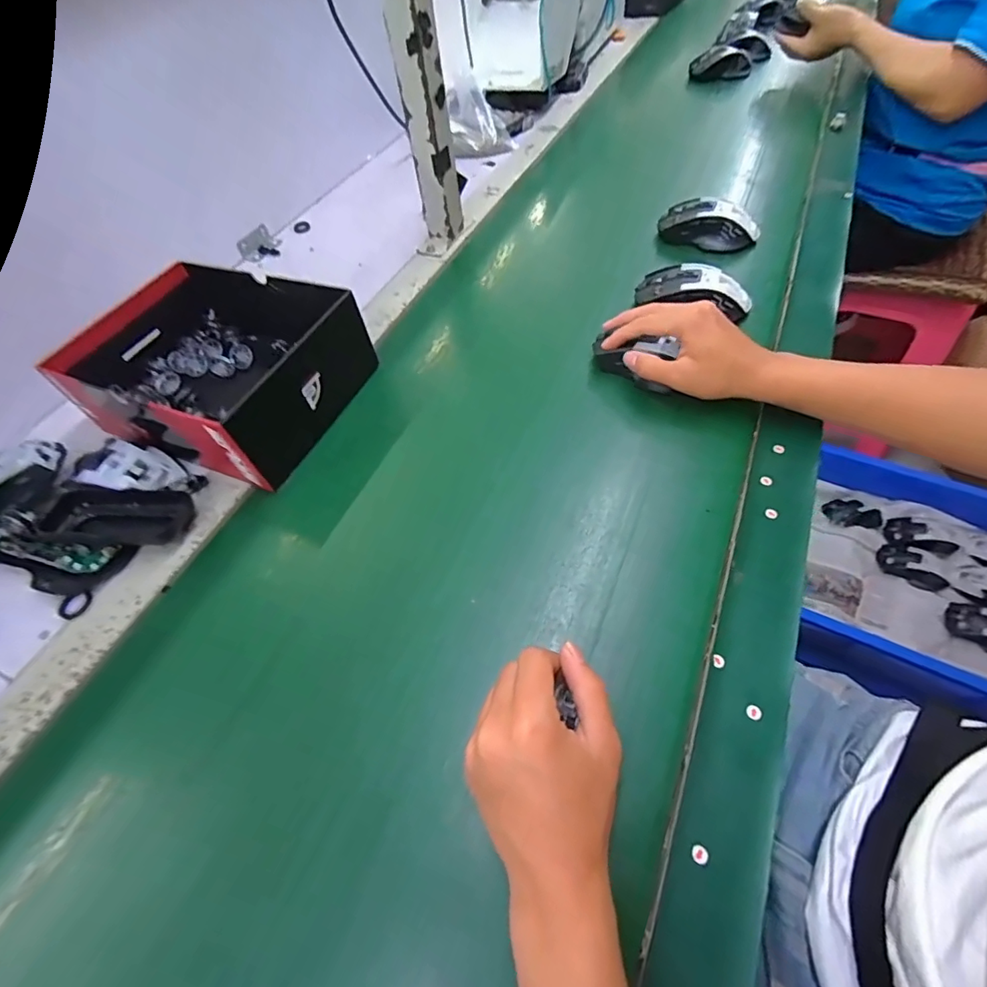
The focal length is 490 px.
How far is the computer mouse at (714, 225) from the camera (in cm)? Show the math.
Opposite edges: (661, 216), (759, 237)
Real size ≈ 12.3 cm
Apparent size = √((759 − 661)² + (237 − 216)²) = 100 px
Depth = focal length × real size ÷ apparent size = 490 × 12.3 ÷ 100 = 60.3 cm
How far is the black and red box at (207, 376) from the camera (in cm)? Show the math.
Opposite edges: (38, 369), (377, 361)
Real size ≈ 34.1 cm
Apparent size = √((377 − 38)² + (369 − 361)²) = 339 px
Depth = focal length × real size ÷ apparent size = 490 × 34.1 ÷ 339 = 49.3 cm
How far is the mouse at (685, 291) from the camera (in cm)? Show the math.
Opposite edges: (635, 287), (751, 307)
Real size ≈ 12.7 cm
Apparent size = √((751 − 635)² + (307 − 287)²) = 118 px
Depth = focal length × real size ÷ apparent size = 490 × 12.7 ÷ 118 = 52.7 cm
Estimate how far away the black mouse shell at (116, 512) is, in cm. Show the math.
Opposite edges: (43, 515), (193, 524)
Real size ≈ 12.9 cm
Apparent size = √((193 − 43)² + (524 − 515)²) = 150 px
Depth = focal length × real size ÷ apparent size = 490 × 12.9 ÷ 150 = 42.1 cm
